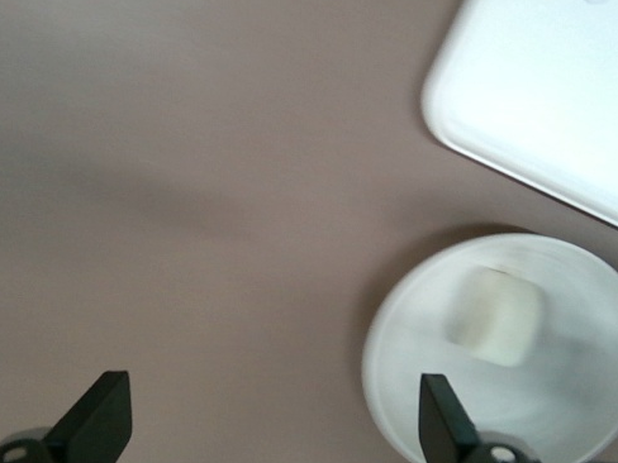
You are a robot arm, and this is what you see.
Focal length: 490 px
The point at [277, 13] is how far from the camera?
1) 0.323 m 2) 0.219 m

1) 0.323 m

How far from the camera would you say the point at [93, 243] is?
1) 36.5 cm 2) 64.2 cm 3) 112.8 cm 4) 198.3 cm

1) 36.5 cm

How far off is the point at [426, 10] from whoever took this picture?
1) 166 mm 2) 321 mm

2) 321 mm

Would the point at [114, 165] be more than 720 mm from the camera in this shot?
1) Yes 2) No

2) No

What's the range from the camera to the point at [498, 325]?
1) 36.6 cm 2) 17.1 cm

1) 36.6 cm

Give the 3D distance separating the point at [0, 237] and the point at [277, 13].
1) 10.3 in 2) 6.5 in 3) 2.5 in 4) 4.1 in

1) 10.3 in

